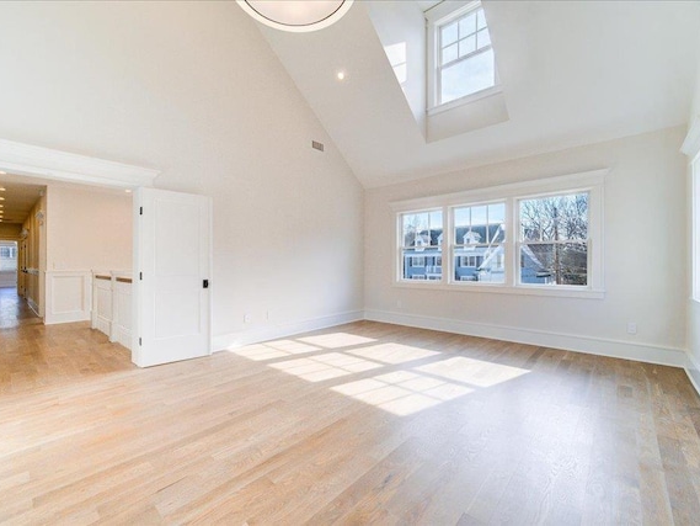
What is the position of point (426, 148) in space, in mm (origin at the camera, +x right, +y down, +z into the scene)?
(1231, -1851, 5424)

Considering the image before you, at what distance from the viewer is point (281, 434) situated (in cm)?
229

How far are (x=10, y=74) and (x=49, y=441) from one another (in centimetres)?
317

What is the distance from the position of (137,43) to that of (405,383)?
4.61 meters

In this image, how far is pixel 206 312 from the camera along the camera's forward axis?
4.15 meters

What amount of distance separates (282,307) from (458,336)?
2808 millimetres

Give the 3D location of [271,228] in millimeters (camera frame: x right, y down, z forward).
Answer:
(-1217, -531, 5100)

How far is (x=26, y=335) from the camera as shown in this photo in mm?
5080

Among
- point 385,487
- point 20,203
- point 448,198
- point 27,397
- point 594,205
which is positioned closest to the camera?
point 385,487

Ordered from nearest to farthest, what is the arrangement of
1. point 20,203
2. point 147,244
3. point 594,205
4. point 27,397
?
point 27,397
point 147,244
point 594,205
point 20,203

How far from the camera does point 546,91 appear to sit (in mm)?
4097

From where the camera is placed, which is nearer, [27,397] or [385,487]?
[385,487]

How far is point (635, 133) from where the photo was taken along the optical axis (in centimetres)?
410

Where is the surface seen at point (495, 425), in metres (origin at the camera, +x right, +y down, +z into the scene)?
(1.06, 1.19, 2.46)

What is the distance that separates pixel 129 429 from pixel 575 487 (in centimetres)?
280

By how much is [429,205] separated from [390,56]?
7.85ft

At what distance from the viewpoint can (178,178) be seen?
13.3ft

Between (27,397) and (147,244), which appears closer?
(27,397)

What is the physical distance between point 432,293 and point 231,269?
3.39m

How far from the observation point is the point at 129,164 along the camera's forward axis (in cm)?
359

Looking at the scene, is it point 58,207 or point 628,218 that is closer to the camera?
point 628,218

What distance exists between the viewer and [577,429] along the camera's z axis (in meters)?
2.42

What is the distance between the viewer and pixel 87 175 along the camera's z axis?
132 inches
